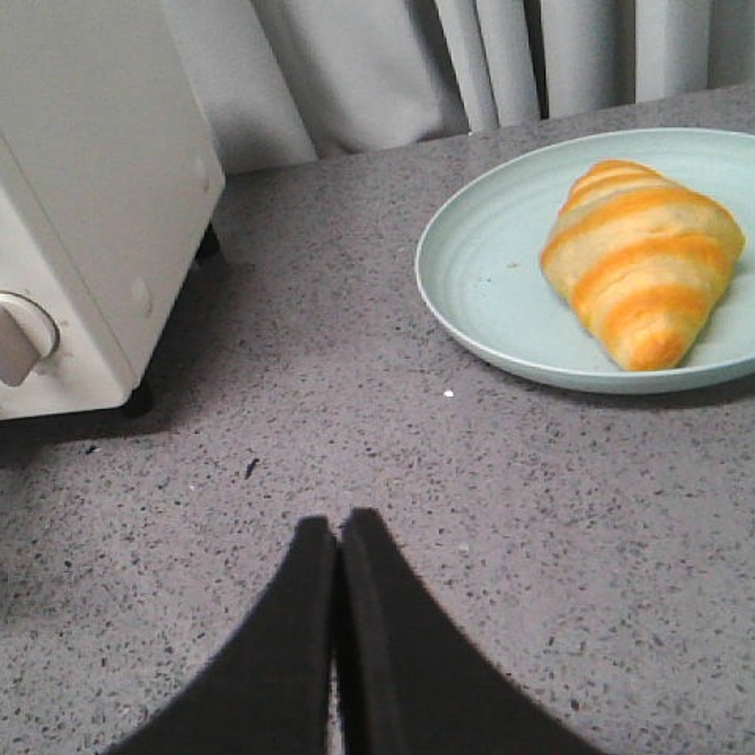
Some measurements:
<question>Right or left: which way to slide the gripper toward the teal plate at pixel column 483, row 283?
a. left
b. right</question>
<answer>b. right</answer>
<question>How far from the tips of my gripper is the bread?
a. 24 centimetres
b. 16 centimetres
c. 37 centimetres
d. 58 centimetres</question>
<answer>a. 24 centimetres</answer>
<question>How much do I need to move up or down, in my own frame, to center the gripper on the oven?
a. 3 centimetres up
b. 3 centimetres down</question>
<answer>a. 3 centimetres up</answer>
<question>Whether the oven is to the gripper's right.
a. Yes
b. No</question>
<answer>b. No</answer>
<question>Along the approach direction, how far is the oven past the fingertips?
a. 21 centimetres
b. 40 centimetres
c. 75 centimetres</question>
<answer>a. 21 centimetres</answer>
<question>What's the depth of the teal plate in this frame?
a. 18 centimetres
b. 186 centimetres
c. 86 centimetres
d. 39 centimetres</question>
<answer>d. 39 centimetres</answer>
